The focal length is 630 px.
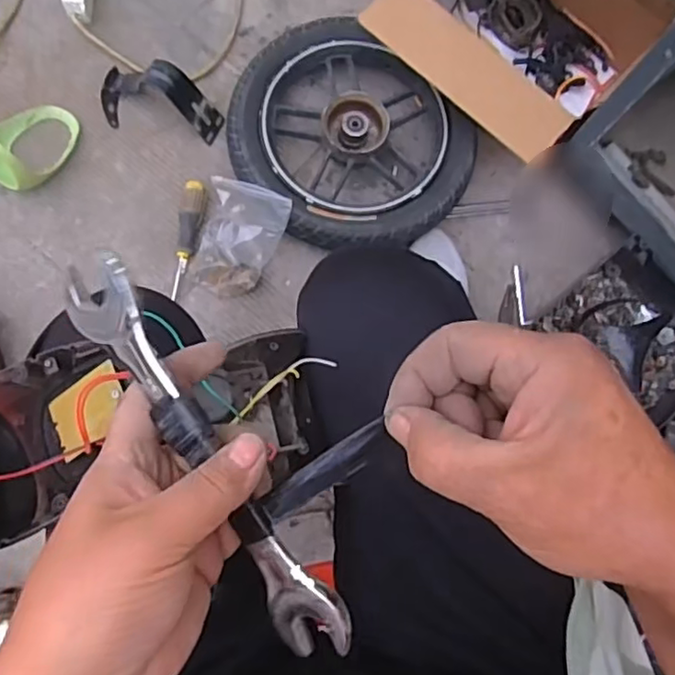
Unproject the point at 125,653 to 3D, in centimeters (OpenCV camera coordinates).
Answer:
(-7.5, 11.2, 22.0)

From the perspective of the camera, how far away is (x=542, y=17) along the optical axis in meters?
0.981

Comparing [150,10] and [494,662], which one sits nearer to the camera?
[494,662]

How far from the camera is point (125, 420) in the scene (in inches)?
10.56

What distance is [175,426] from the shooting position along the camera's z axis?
0.271 m

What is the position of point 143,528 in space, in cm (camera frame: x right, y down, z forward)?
(-7.1, 7.0, 22.8)

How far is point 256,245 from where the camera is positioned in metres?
0.915

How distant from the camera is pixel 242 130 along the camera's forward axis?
899 millimetres

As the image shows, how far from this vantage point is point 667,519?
207 millimetres

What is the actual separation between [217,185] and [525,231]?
0.474 metres

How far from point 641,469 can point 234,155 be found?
791 mm

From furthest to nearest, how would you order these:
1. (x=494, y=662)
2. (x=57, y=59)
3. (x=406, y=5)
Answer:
(x=57, y=59) > (x=406, y=5) > (x=494, y=662)

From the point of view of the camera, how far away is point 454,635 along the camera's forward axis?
1.308 ft

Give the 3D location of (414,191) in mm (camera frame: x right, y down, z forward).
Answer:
(110, -209, 904)

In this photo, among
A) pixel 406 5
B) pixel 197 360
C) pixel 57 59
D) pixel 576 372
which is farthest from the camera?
pixel 57 59

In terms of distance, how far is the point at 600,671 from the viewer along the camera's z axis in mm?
325

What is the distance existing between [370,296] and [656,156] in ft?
2.323

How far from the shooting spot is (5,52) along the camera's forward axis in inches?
38.53

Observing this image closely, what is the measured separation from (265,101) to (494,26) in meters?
0.396

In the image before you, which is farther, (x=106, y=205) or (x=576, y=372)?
(x=106, y=205)

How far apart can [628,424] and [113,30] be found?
1.032m

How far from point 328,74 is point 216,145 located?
0.208 m

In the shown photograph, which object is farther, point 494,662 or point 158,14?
point 158,14
